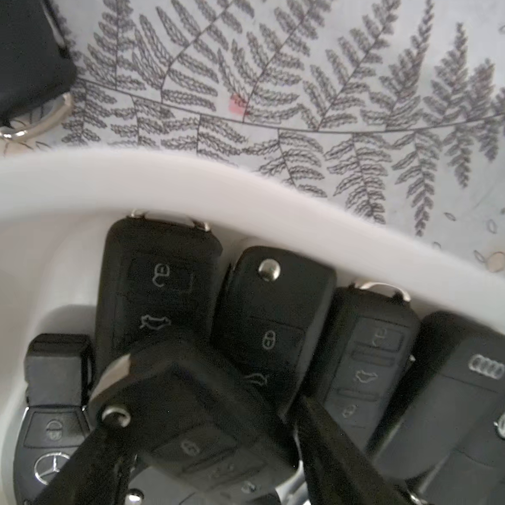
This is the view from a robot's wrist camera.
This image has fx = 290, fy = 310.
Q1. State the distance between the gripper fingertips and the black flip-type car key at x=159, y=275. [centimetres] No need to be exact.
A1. 5 cm

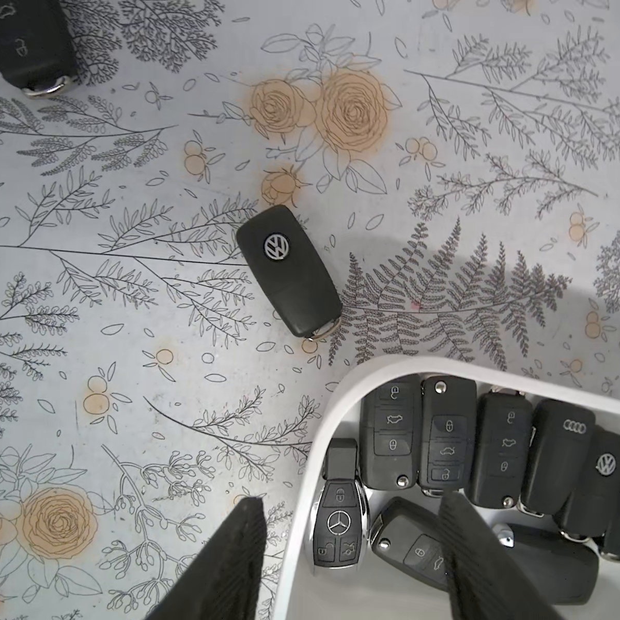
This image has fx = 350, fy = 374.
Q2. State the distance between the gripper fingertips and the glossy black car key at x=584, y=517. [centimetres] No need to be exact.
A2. 20 cm

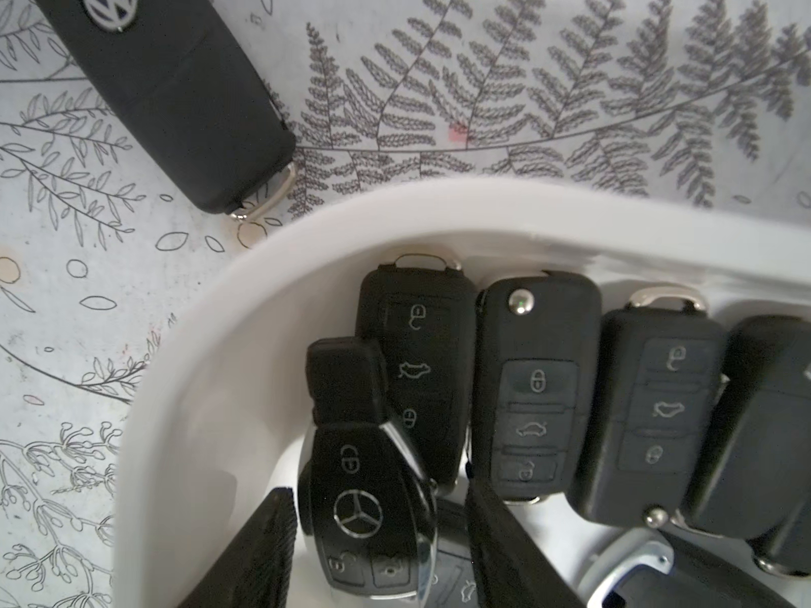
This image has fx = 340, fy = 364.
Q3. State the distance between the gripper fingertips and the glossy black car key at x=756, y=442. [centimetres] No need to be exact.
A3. 11 cm

